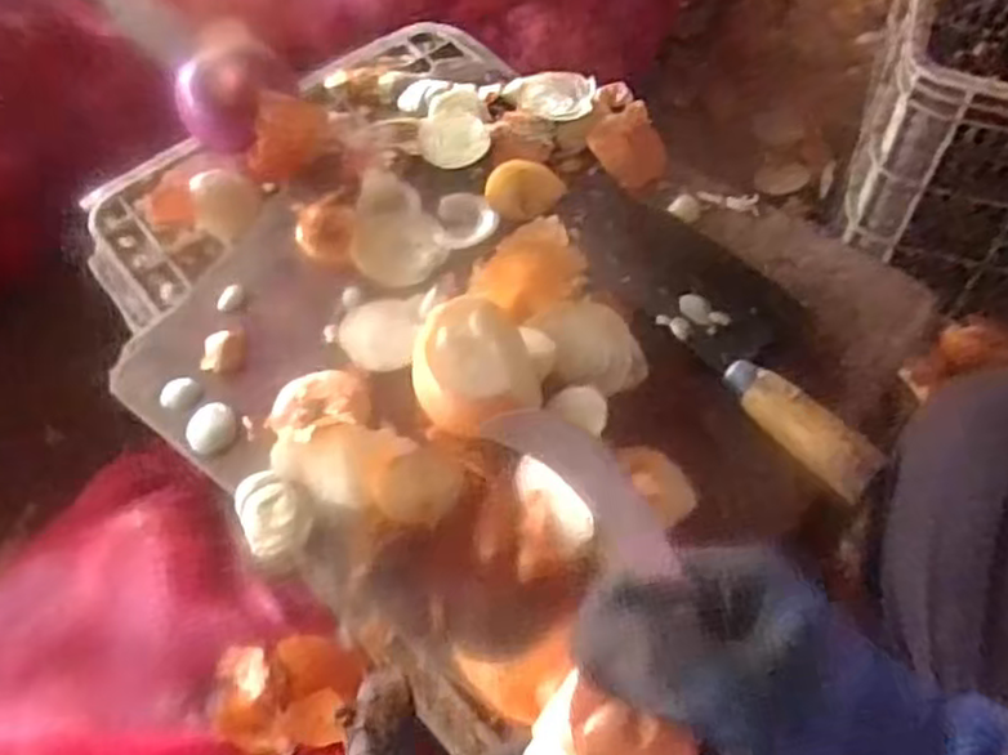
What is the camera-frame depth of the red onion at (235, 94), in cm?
62.1
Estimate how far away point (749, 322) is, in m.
0.514
